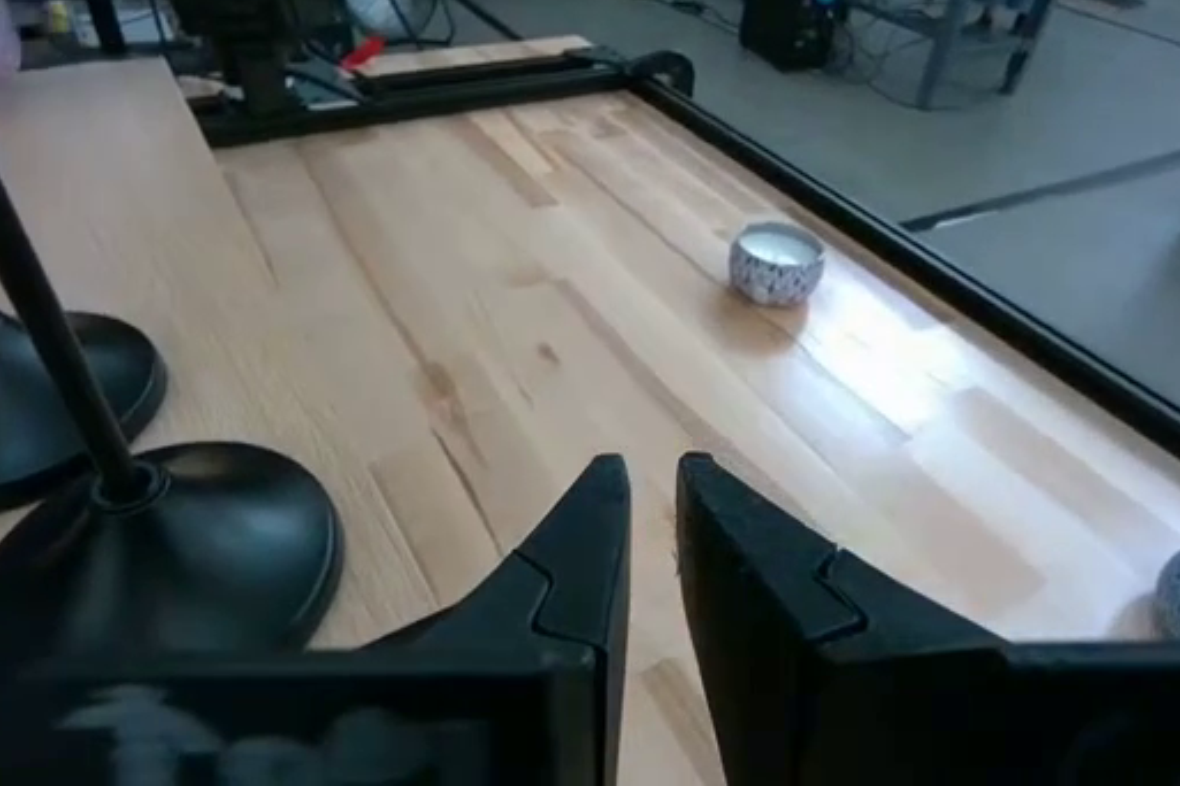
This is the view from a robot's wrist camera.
### narrower than 0.033 metres, the blue-patterned candle cup at (776, 256)? Write 1 for yes and 0 for no.
0

